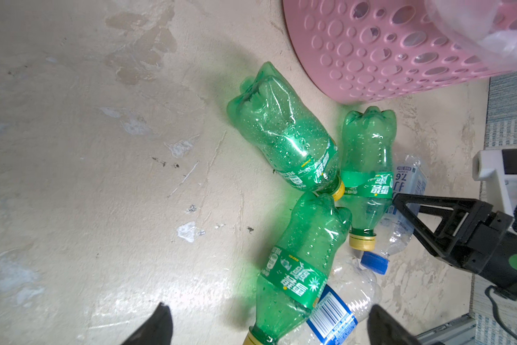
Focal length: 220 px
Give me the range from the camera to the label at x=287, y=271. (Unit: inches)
About 7.8 inches from the camera.
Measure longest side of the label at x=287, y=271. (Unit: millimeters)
Approximately 56 millimeters.
